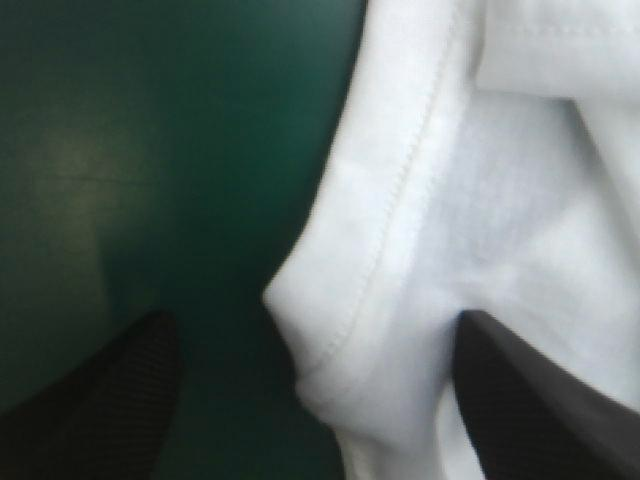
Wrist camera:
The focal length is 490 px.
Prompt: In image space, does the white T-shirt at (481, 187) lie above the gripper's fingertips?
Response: yes

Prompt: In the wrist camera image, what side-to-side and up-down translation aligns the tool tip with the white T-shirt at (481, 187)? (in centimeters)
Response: 3.6 to the right, then 3.8 up

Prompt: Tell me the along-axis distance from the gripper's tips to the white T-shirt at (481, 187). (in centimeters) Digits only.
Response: 0.6

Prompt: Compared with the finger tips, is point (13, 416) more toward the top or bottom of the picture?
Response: bottom

